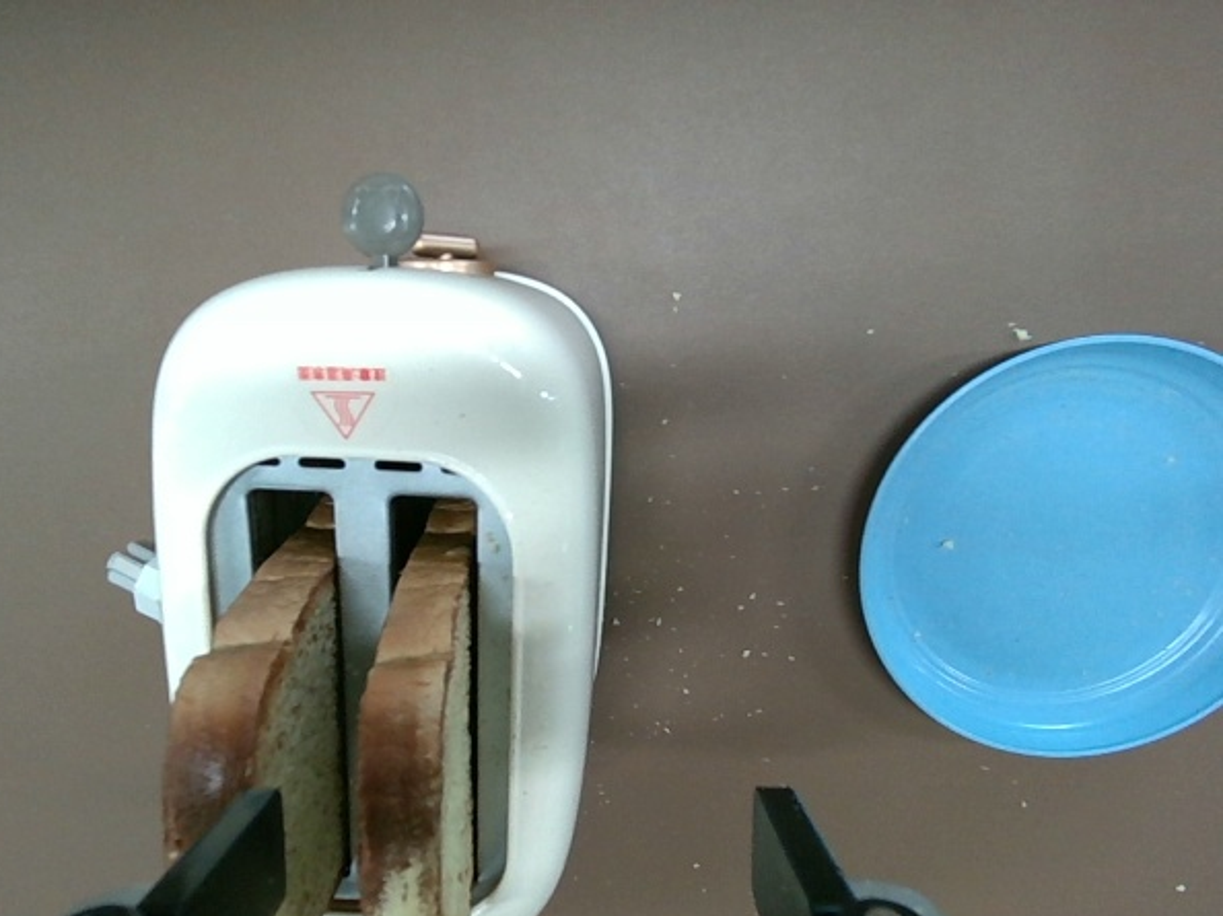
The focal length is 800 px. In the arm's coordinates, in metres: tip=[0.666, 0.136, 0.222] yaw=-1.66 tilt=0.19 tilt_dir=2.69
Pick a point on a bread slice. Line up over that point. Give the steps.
Bread slice: pixel (414, 735)
Going straight down, the gripper lands at: (551, 655)
Gap right in the image ≈ -0.024 m
Gap up in the image ≈ 0.009 m (measured parallel to the ground, though from here the point appears below the landing spot)
Image right, in the arm's axes = (cos(yaw), sin(yaw)) = (cos(-1.66), sin(-1.66)) = (-0.089, -0.996)
Image up, in the arm's axes = (-sin(yaw), cos(yaw)) = (0.996, -0.089)
Move = gap right · image right + gap up · image up = -0.024 · (-0.089, -0.996) + 0.009 · (0.996, -0.089) = (0.011, 0.023) m
Target = tip + move = (0.666, 0.136) + (0.011, 0.023) = (0.677, 0.159) m
Distance to move = √(0.011² + 0.023²) = 0.025 m
Lined up before the move (within 0.02 m)? 0.025 ≥ 0.02, so no
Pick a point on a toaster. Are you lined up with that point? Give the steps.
Toaster: pixel (396, 381)
Going straight down, the gripper lands at: (551, 655)
Gap right in the image ≈ -0.039 m
Gap up in the image ≈ 0.079 m
Image right, in the arm's axes = (cos(yaw), sin(yaw)) = (cos(-1.66), sin(-1.66)) = (-0.089, -0.996)
Image up, in the arm's axes = (-sin(yaw), cos(yaw)) = (0.996, -0.089)
Move = gap right · image right + gap up · image up = -0.039 · (-0.089, -0.996) + 0.079 · (0.996, -0.089) = (0.082, 0.032) m
Target = tip + move = (0.666, 0.136) + (0.082, 0.032) = (0.748, 0.168) m
Distance to move = √(0.082² + 0.032²) = 0.088 m
Lined up (within 0.02 m)? 0.088 ≥ 0.02, so no
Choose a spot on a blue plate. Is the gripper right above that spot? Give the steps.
Blue plate: pixel (1042, 544)
Going straight down, the gripper lands at: (551, 655)
Gap right in the image ≈ 0.217 m
Gap up in the image ≈ -0.019 m (measured parallel to the ground, though from here the point appears above the landing spot)
Image right, in the arm's axes = (cos(yaw), sin(yaw)) = (cos(-1.66), sin(-1.66)) = (-0.089, -0.996)
Image up, in the arm's axes = (-sin(yaw), cos(yaw)) = (0.996, -0.089)
Move = gap right · image right + gap up · image up = 0.217 · (-0.089, -0.996) + (-0.019) · (0.996, -0.089) = (-0.038, -0.214) m
Target = tip + move = (0.666, 0.136) + (-0.038, -0.214) = (0.628, -0.078) m
Distance to move = √((-0.038)² + (-0.214)²) = 0.217 m
Lined up (within 0.02 m)? 0.217 ≥ 0.02, so no
